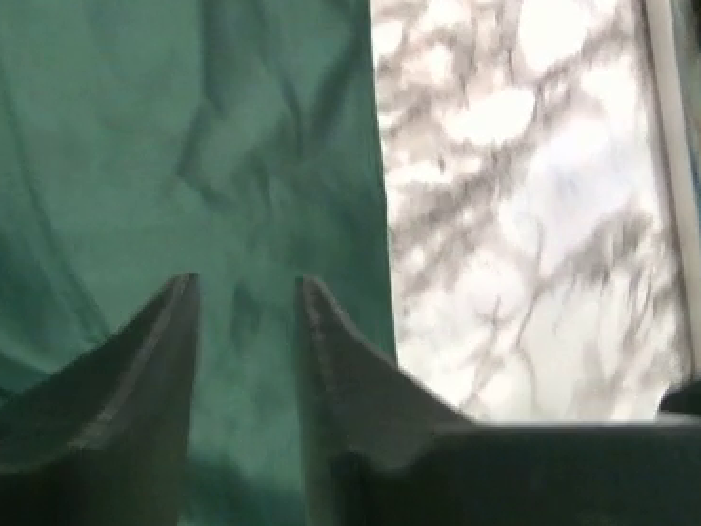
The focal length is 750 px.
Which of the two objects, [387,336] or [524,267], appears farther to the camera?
[524,267]

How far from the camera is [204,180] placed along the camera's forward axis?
0.258 metres

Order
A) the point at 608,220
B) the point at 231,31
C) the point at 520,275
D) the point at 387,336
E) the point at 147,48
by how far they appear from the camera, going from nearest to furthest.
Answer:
the point at 147,48 < the point at 231,31 < the point at 387,336 < the point at 520,275 < the point at 608,220

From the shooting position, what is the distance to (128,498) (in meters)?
0.083

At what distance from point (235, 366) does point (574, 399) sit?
234 mm

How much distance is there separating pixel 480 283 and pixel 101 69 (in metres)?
0.213

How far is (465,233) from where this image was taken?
36.2cm

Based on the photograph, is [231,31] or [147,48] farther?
[231,31]

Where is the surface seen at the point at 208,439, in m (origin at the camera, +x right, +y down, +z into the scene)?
(-0.050, 0.062, 0.264)

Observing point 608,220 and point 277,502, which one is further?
point 608,220

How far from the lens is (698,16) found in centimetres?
50.9

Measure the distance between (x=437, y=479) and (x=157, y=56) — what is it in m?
0.229

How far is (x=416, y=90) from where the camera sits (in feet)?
1.097

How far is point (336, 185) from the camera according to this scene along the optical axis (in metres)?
0.300

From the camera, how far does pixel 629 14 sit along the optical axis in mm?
463

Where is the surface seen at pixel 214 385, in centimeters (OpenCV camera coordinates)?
(-4.9, 4.3, 26.6)

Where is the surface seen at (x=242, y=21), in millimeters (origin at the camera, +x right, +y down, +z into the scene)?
(-40, -89, 266)

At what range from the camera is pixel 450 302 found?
0.356m

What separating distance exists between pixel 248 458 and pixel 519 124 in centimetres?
22.0

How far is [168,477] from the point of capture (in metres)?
0.112

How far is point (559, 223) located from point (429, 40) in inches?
5.32

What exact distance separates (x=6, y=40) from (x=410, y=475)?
210mm

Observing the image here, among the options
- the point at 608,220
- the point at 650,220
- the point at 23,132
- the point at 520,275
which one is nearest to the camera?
the point at 23,132
